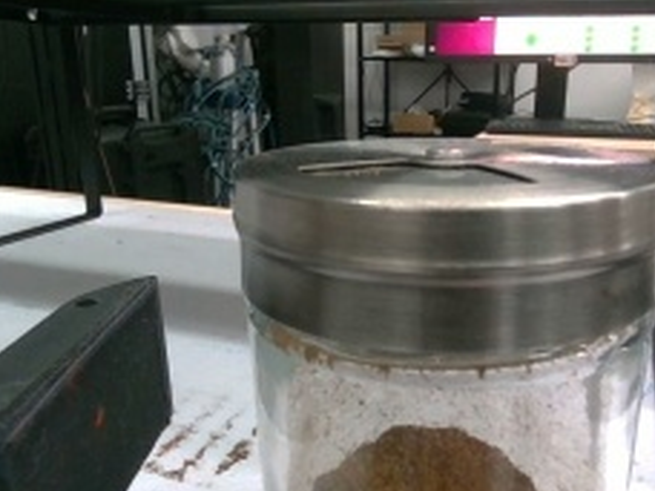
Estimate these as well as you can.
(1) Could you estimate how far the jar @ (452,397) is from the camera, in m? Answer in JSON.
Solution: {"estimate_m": 0.060}
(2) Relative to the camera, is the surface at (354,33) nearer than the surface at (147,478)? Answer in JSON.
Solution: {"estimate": false}
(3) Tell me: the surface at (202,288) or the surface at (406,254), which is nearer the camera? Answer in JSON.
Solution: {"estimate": "surface at (406,254)"}
